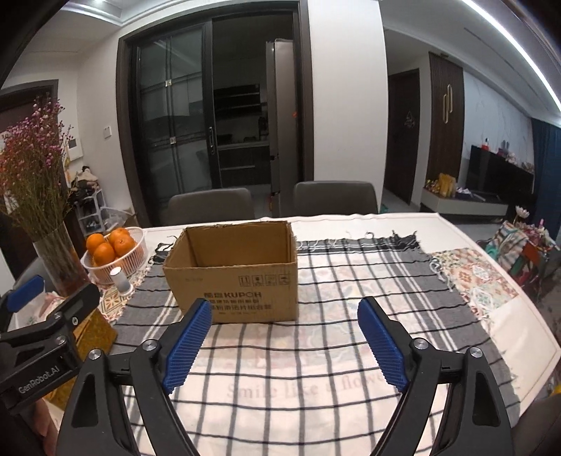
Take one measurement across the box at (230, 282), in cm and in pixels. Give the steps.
Physical span: about 20.5 cm
Edges: (229, 224), (231, 323)
Apparent span = sqrt((231 - 229)^2 + (323 - 224)^2) = 99 px
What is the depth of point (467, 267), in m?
0.499
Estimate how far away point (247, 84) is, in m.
2.780
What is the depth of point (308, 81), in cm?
118.8
